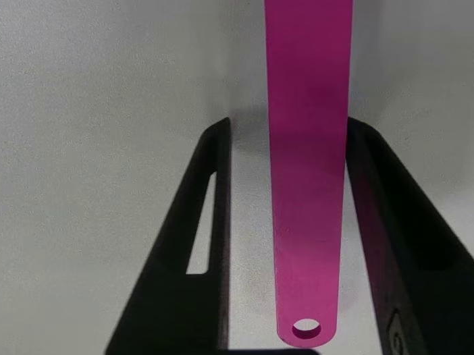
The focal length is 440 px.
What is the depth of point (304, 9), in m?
0.093
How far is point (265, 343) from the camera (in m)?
0.163
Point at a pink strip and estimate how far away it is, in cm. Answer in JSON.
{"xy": [307, 3], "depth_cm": 9.2}
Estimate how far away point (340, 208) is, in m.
0.115
